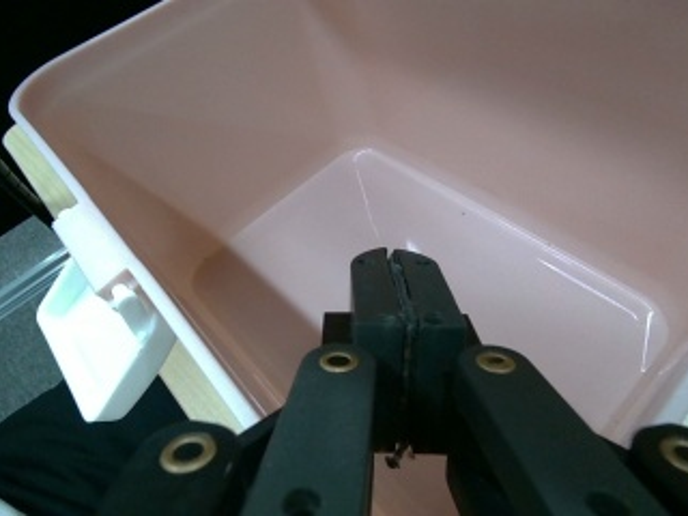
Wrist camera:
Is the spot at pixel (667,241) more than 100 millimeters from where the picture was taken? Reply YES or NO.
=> YES.
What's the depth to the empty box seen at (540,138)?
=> 191 millimeters.
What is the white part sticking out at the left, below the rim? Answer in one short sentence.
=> It looks like a white plastic latch or handle on the side of the bin.
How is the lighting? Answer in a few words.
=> Dim, with shadows and some glare
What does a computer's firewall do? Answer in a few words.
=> Filters network traffic
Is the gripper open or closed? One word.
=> Closed
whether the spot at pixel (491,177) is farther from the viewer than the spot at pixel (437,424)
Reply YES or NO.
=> YES.
